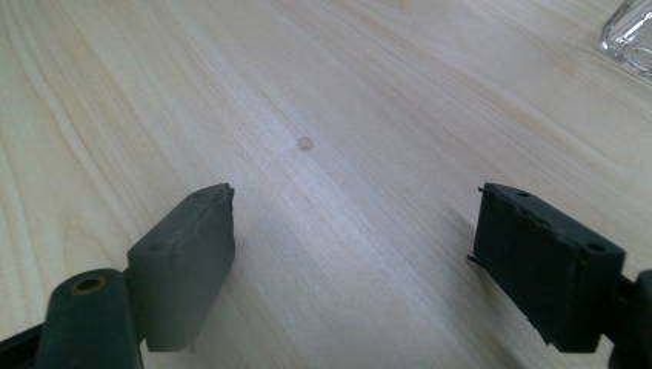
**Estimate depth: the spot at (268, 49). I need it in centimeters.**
15.2 centimeters

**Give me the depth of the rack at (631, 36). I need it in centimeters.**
14.4 centimeters

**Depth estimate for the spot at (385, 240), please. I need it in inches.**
4.2 inches

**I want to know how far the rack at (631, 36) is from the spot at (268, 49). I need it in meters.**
0.158 meters

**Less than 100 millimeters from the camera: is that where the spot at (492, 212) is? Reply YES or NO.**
YES

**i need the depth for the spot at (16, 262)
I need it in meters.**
0.105 meters

